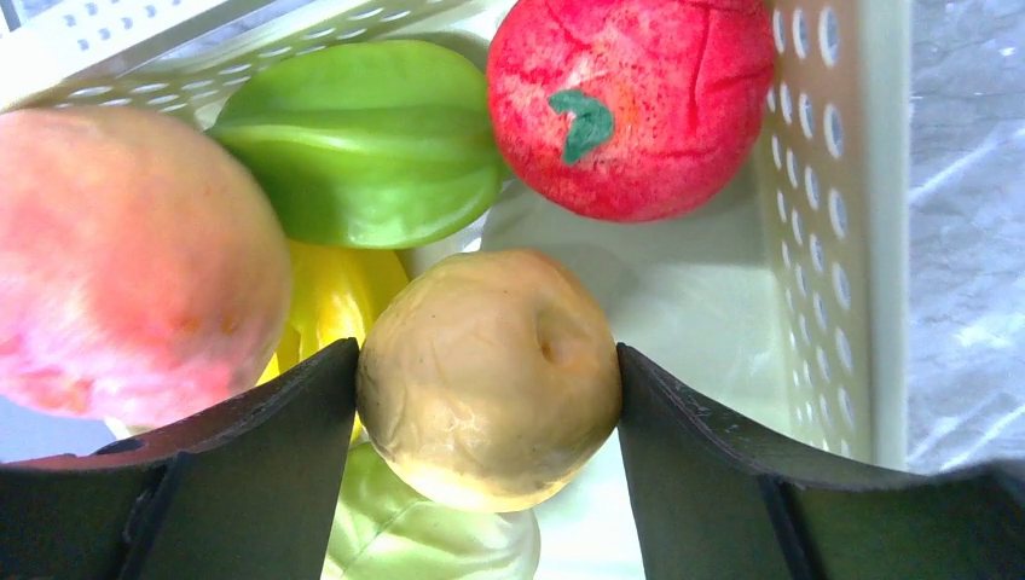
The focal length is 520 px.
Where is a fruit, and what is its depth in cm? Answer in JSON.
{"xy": [488, 395], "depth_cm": 11.1}
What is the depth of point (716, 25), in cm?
9.1
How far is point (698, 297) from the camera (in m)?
0.179
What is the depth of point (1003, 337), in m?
0.162
